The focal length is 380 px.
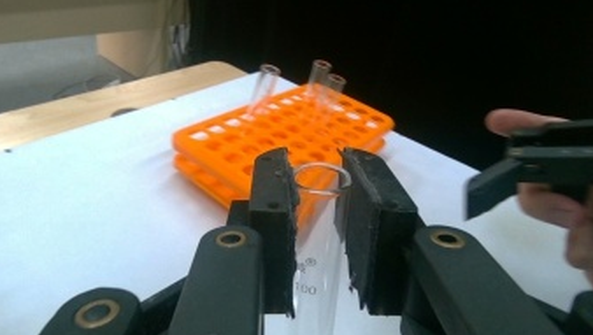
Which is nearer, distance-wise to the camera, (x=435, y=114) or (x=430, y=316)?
(x=430, y=316)

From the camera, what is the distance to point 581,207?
0.786 ft

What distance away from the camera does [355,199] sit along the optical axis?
0.094 meters

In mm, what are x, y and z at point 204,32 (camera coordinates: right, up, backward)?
(-349, 509, -1428)

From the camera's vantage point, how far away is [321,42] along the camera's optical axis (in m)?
1.266

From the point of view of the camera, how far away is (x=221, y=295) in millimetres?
57

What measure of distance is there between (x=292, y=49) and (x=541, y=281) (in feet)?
3.772

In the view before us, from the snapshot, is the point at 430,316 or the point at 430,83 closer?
the point at 430,316

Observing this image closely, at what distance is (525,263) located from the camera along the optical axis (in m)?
0.370

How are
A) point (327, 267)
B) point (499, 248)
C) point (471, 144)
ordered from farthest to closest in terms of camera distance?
point (471, 144)
point (499, 248)
point (327, 267)

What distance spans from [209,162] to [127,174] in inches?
3.67

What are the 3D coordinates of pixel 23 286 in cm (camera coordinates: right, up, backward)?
(-17.9, -7.8, -23.7)

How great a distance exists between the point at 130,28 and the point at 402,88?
1251mm

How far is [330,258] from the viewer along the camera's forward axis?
0.098m

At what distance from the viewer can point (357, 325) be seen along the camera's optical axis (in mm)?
275

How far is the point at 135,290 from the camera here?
0.256 meters

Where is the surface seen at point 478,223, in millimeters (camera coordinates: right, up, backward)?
(190, -59, -408)

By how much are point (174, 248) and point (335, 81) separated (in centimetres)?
21.2

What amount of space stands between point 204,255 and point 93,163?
1.098 feet

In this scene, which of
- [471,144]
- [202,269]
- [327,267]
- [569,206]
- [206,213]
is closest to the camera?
[202,269]

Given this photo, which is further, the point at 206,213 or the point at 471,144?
the point at 471,144

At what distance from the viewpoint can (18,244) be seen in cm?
26.2

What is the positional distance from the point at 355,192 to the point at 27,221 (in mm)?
291
